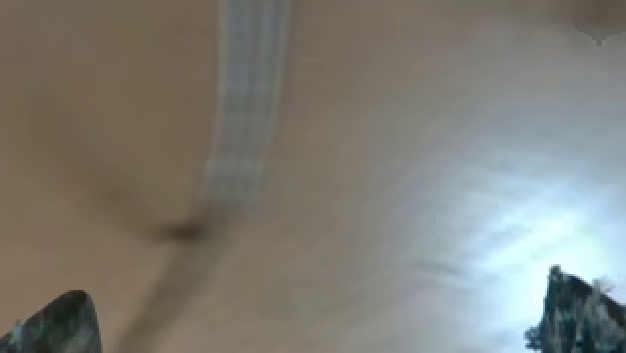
From the camera, how far is pixel x=403, y=26 (cm)? Just the number.
15.1
What is the true 3D distance from pixel x=38, y=195 to pixel x=193, y=278 (cm)? Just the number.
6.6
In this picture, how far from the camera is pixel x=603, y=145 (cm)? Just the number.
14.3
